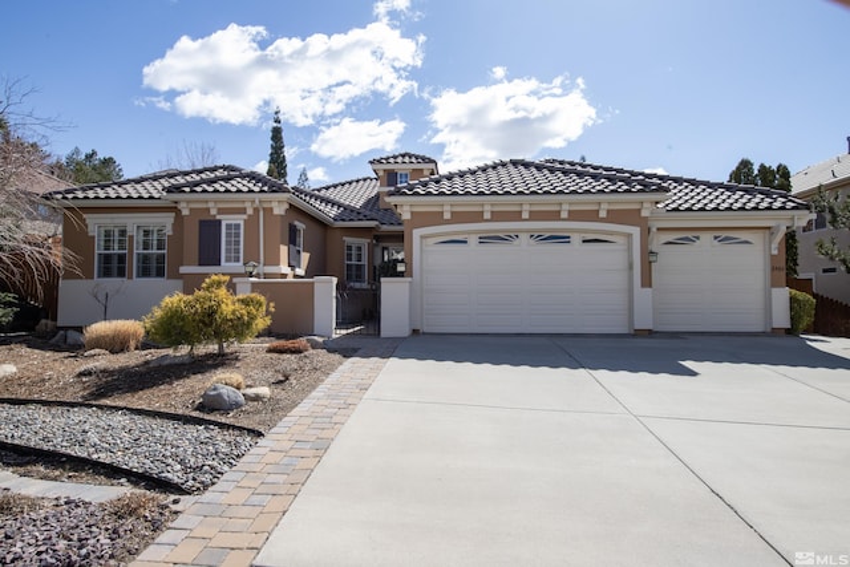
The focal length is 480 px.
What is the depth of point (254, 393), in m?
5.988
